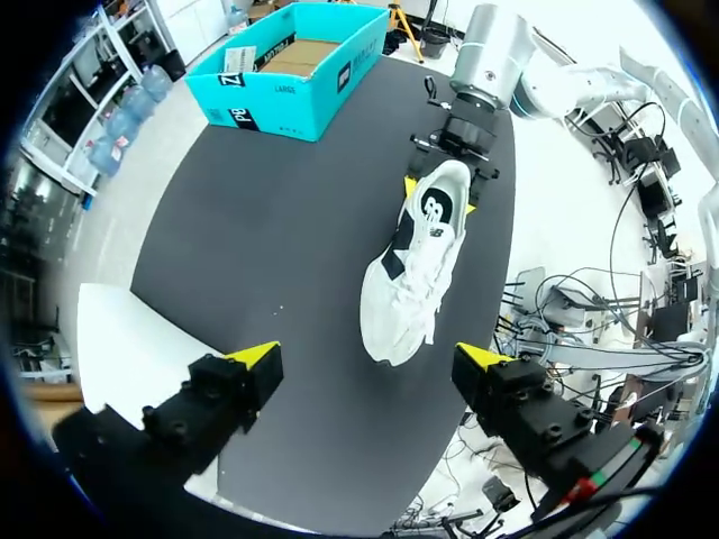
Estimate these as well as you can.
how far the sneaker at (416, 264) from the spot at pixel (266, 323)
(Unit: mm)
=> around 237 mm
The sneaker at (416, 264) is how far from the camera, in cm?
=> around 27.8 cm
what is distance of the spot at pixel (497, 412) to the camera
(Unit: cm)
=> around 6.5 cm
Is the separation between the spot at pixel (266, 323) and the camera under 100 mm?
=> no
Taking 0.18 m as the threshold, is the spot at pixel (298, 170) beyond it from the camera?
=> yes
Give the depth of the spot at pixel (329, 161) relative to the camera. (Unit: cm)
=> around 38.8 cm
